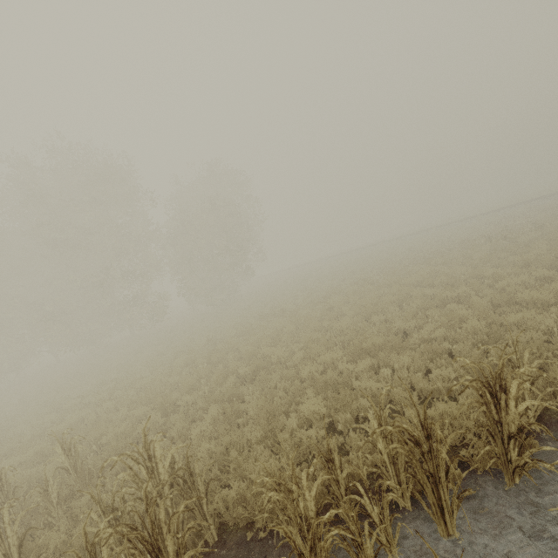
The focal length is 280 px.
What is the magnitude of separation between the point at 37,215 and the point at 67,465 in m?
25.6

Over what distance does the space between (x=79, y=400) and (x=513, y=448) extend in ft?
49.1

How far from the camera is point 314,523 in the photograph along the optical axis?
101 inches

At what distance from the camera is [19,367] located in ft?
73.8

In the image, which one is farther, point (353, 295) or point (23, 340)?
point (23, 340)

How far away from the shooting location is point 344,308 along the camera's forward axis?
13.5 m

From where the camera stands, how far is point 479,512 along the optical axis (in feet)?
11.7

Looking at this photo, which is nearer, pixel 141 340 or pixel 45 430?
pixel 45 430

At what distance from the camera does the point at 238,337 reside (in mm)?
15500

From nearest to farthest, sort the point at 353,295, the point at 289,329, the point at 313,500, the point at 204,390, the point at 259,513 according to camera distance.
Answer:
the point at 313,500
the point at 259,513
the point at 204,390
the point at 289,329
the point at 353,295

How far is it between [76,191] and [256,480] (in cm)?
2835

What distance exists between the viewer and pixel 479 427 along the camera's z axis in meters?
3.55

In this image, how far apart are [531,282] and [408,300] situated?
154 inches

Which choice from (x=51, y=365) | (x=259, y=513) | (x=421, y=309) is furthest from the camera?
(x=51, y=365)

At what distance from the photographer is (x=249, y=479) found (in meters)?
5.01

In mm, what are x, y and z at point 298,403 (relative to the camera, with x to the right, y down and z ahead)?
(502, 3182, 7145)

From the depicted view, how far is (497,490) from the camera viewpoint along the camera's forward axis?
374cm

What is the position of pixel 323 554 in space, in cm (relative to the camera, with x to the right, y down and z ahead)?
(41, 259, 263)

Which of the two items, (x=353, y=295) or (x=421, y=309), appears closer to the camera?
(x=421, y=309)
